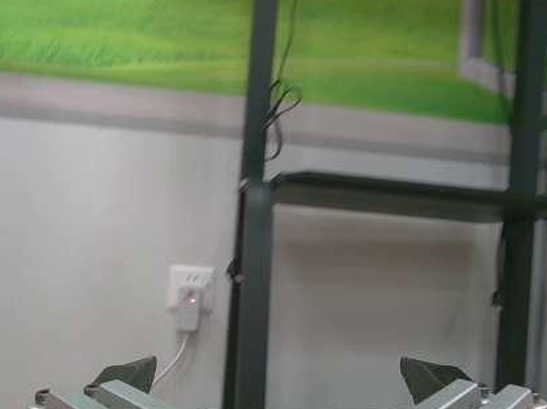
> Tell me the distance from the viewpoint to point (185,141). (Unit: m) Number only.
1.003
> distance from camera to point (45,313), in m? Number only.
0.935
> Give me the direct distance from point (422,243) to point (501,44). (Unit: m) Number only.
0.447
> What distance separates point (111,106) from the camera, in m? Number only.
0.988
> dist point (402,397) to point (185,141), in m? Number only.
0.666
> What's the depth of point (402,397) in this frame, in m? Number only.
1.017
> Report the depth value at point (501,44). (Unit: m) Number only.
1.110
